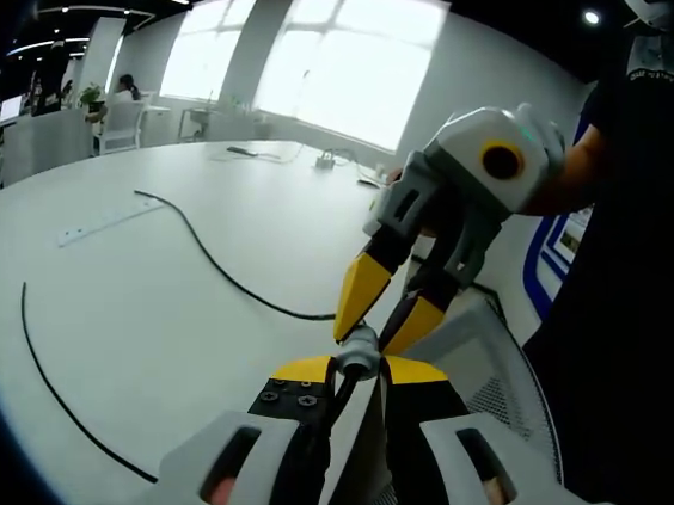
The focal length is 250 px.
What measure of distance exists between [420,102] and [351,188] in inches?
64.34

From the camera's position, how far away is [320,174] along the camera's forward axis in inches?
48.30

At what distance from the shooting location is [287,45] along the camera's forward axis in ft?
7.707

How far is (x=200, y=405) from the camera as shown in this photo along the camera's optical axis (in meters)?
0.204

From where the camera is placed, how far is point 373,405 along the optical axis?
0.277m

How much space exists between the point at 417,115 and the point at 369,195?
1.571 meters

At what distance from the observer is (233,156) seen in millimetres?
1071

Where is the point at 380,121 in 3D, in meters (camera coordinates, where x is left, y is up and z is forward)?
(-0.432, 1.357, 2.338)

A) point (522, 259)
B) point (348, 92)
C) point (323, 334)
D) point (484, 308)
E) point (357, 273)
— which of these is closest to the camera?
point (357, 273)

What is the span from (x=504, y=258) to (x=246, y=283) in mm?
2529

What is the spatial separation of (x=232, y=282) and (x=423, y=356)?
0.310m

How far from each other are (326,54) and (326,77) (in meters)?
0.308

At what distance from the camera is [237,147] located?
1.277m

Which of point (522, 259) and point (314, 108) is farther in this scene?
point (314, 108)

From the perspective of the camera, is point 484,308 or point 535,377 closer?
point 535,377

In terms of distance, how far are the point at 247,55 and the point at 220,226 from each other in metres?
3.407

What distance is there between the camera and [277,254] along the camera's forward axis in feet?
1.647

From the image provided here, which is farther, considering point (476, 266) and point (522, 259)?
point (522, 259)

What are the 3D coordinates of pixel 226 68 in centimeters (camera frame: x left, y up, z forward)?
(166.3, 260.9, 268.1)

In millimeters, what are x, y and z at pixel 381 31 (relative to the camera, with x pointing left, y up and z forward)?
(-425, 2371, 1915)

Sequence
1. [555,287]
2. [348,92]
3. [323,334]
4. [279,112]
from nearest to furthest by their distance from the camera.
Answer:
[323,334] < [555,287] < [348,92] < [279,112]

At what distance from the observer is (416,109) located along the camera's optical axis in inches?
82.85

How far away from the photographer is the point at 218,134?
4.846ft
